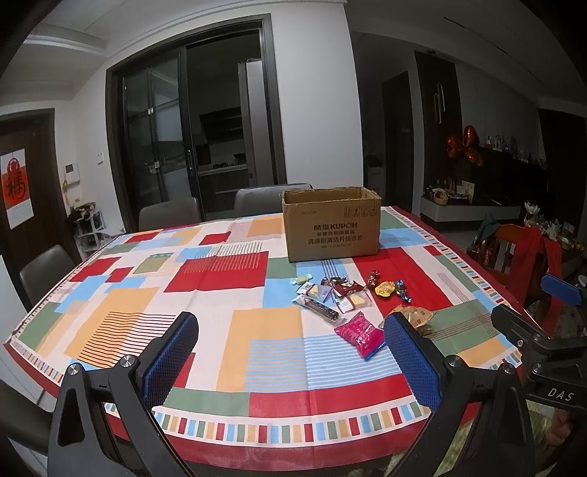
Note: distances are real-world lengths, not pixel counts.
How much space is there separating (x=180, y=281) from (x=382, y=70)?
13.148ft

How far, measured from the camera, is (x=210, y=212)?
3663 millimetres

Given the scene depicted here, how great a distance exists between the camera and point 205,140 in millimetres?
3516

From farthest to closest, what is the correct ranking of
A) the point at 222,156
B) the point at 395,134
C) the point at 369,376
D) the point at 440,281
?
the point at 222,156, the point at 395,134, the point at 440,281, the point at 369,376

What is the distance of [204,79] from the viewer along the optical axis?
2772 millimetres

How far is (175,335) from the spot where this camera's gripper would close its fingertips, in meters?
0.068

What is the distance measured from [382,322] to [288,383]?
0.611 feet

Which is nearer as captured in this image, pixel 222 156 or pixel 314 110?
pixel 314 110

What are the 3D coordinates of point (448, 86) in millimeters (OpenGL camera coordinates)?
(1983, 2058, -1749)

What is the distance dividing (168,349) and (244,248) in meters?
0.605

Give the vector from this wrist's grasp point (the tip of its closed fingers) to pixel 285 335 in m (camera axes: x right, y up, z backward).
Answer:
(-0.008, -0.106, -0.220)

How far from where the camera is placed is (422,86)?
1.823 metres

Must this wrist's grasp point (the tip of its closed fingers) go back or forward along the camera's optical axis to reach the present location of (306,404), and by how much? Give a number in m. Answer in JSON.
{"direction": "forward", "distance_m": 0.106}

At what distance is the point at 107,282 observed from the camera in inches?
21.37

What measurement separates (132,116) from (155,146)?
1.399ft

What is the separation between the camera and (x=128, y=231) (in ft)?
5.761

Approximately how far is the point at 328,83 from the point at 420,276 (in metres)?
1.542

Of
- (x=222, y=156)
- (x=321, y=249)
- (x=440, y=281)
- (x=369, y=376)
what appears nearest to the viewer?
(x=369, y=376)

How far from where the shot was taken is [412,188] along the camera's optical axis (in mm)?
2739

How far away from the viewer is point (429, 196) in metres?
2.292

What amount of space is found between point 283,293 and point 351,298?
0.456ft

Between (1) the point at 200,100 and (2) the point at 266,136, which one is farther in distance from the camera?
(1) the point at 200,100

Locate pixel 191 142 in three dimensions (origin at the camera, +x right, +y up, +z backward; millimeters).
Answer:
(-806, 865, -1554)

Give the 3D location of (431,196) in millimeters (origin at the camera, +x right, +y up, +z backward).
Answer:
(1639, 628, -2222)

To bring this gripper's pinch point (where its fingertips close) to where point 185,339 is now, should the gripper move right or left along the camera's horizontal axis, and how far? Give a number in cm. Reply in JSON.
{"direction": "left", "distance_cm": 5.0}

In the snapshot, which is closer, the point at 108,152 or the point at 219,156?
the point at 108,152

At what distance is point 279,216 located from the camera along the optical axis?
0.933 meters
